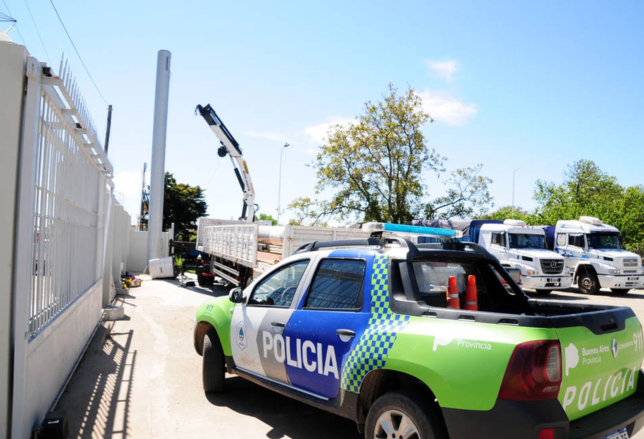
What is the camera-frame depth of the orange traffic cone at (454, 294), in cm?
409.4
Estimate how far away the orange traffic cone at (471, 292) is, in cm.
427.3
